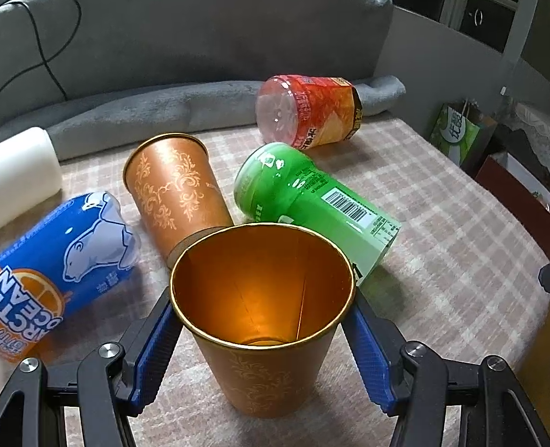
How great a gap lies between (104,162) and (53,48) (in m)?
0.152

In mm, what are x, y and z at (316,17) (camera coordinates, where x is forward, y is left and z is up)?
(335, -61, 286)

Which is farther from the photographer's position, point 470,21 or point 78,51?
point 470,21

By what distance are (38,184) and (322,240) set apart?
0.243 meters

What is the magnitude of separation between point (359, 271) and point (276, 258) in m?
0.062

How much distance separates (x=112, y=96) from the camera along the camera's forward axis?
0.282m

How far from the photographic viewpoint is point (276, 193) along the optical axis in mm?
198

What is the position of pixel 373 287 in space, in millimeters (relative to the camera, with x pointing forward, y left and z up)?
(215, -76, -49)

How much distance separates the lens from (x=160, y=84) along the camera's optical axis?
31.4 cm

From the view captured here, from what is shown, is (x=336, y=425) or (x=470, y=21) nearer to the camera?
(x=336, y=425)

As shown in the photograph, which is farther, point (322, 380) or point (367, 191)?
point (367, 191)

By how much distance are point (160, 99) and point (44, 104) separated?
15.1cm

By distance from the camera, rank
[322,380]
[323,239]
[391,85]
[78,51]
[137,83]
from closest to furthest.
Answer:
[323,239], [322,380], [78,51], [137,83], [391,85]

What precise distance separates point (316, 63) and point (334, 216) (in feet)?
1.042

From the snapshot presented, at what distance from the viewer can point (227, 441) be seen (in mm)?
130

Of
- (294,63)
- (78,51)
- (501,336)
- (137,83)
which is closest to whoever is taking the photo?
(501,336)

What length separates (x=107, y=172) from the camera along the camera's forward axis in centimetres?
26.6

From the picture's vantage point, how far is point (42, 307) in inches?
4.86

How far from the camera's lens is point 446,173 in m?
0.350

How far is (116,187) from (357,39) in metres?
0.406

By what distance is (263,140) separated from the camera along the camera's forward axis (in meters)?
0.336

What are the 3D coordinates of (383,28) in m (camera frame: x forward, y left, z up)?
(0.388, -0.185, 0.320)

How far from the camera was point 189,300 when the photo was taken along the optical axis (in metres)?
0.116
